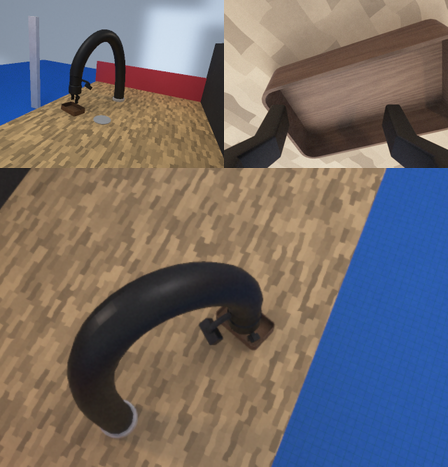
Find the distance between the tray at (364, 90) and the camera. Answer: 157 millimeters
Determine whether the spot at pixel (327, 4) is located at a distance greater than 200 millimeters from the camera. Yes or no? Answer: No
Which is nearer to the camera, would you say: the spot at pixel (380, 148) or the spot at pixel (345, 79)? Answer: The spot at pixel (345, 79)
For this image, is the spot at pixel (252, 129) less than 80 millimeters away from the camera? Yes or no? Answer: No
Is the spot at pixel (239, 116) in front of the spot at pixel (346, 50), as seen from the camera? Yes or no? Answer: No
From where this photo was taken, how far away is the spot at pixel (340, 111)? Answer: 172 millimeters
